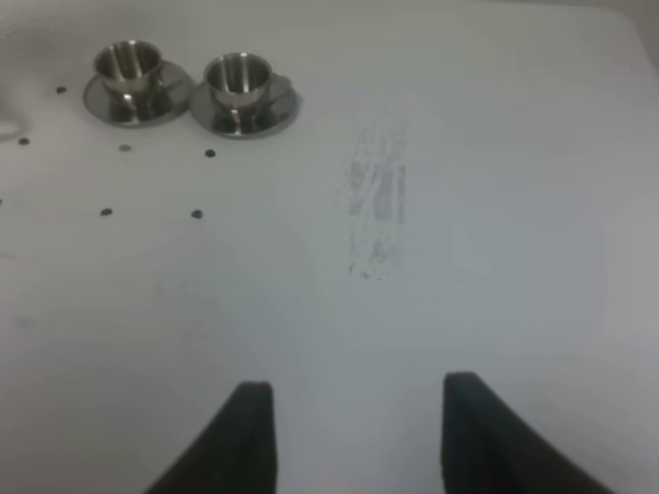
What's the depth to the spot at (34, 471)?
About 34.6 cm.
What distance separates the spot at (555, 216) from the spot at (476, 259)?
About 8.2 cm.
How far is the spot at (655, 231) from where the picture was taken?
About 47.6 cm.
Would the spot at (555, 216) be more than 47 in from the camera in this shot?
No.
